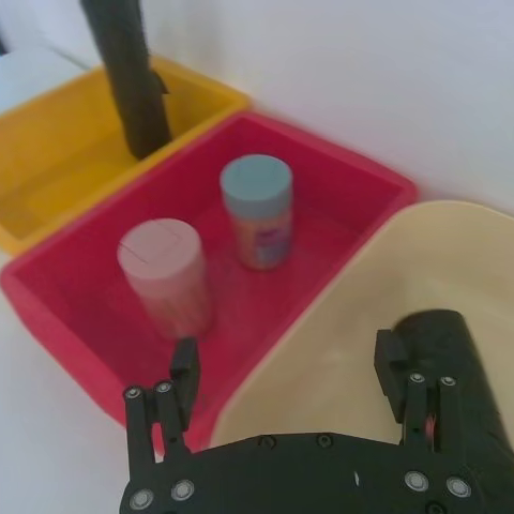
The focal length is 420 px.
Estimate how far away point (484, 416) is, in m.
0.224
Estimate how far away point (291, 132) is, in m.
0.350
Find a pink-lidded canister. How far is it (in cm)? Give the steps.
Pixel: (162, 262)
Opposite edges: (131, 287), (205, 271)
Apparent size = √((205 − 131)² + (287 − 271)²) = 76 px
Actual size ≈ 4.5 cm
Depth = focal length × actual size ÷ apparent size = 420 × 4.5 ÷ 76 = 24.9 cm
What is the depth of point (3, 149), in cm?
39.1
